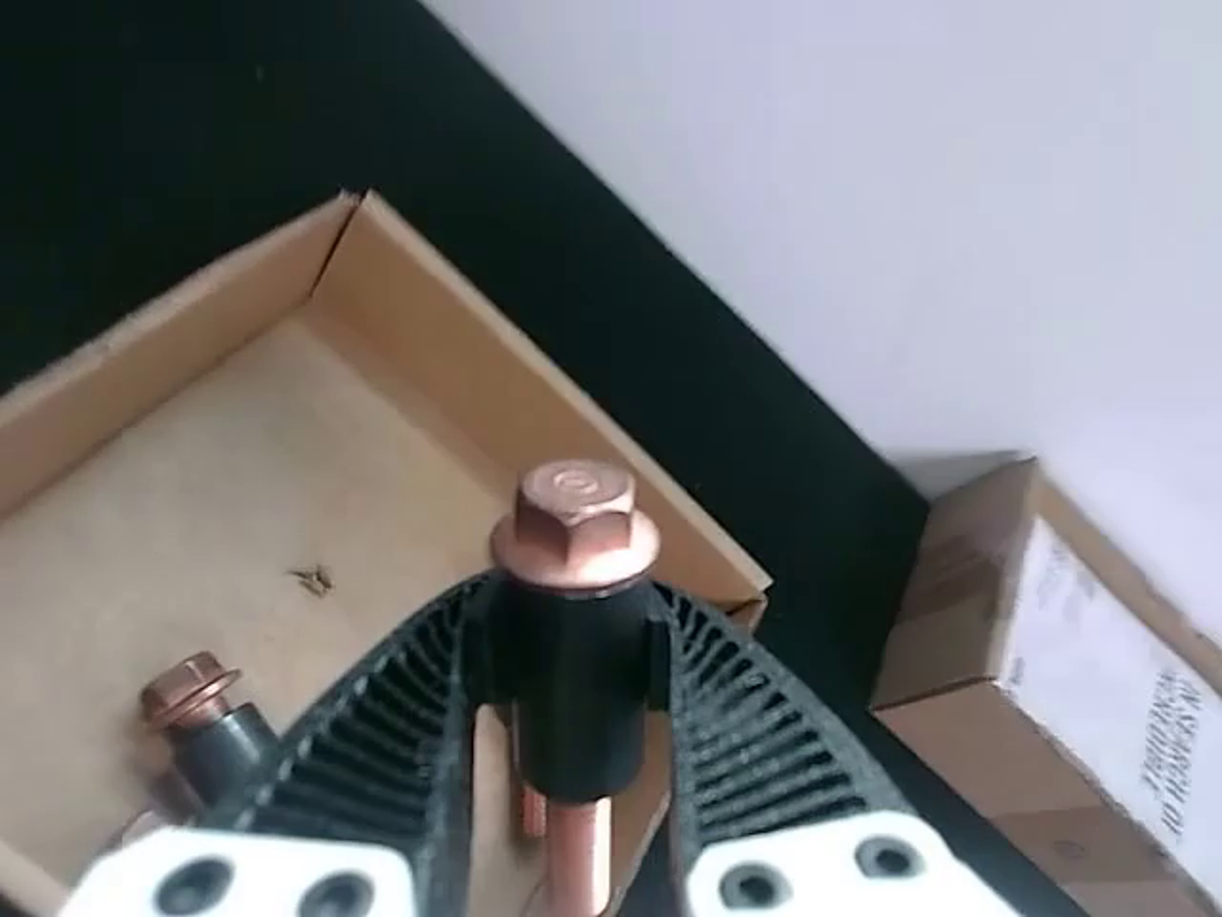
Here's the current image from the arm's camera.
Query: Let's figure out how wide the copper bolt seen at (184, 698) is. Use cm.
Result: 1.6 centimetres, roughly.
Query: In this picture, how far from the camera is the cardboard box seen at (1041, 679), in cm?
Result: Maybe 32.5 centimetres.
Query: Estimate how far the copper bolt seen at (184, 698) lies from the cardboard box seen at (1041, 679) in the physical scene. Use cm.
Result: approx 29.0 centimetres
